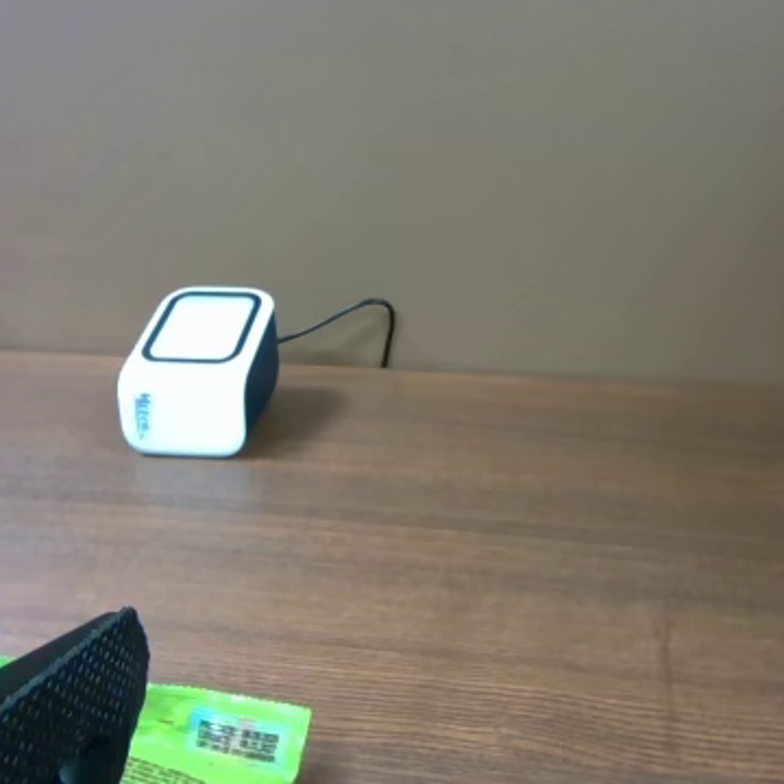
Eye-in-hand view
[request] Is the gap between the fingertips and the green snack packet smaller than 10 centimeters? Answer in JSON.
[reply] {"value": false}
